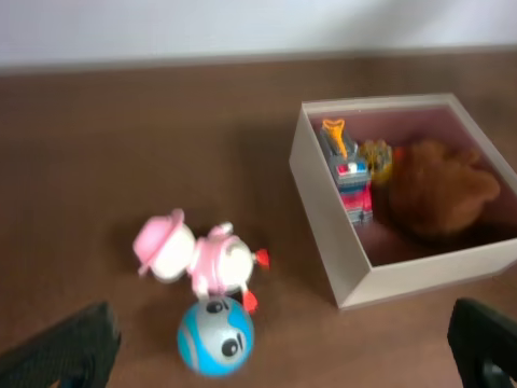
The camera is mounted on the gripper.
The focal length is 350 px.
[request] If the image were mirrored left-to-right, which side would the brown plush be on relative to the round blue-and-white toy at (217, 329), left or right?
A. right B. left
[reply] B.
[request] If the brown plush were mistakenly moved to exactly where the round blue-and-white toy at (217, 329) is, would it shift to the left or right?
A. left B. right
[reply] A.
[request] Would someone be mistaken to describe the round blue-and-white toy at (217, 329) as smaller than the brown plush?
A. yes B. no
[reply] B.
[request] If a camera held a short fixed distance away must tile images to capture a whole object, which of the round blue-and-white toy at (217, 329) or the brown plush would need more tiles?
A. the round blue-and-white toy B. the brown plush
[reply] B.
